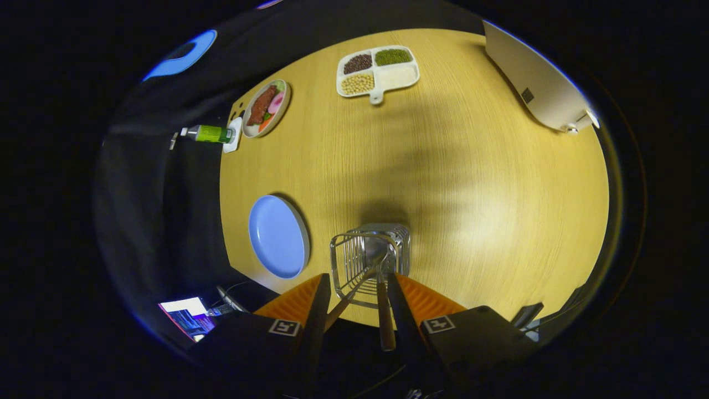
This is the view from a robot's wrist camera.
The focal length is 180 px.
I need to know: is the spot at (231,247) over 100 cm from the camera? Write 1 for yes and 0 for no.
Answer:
0
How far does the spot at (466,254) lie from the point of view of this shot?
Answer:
21.2 cm
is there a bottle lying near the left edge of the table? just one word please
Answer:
yes
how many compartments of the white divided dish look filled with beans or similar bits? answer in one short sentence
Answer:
three of the compartments are filled.
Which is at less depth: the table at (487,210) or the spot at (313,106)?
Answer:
the table at (487,210)
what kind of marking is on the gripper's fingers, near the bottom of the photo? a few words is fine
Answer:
black and white square tags
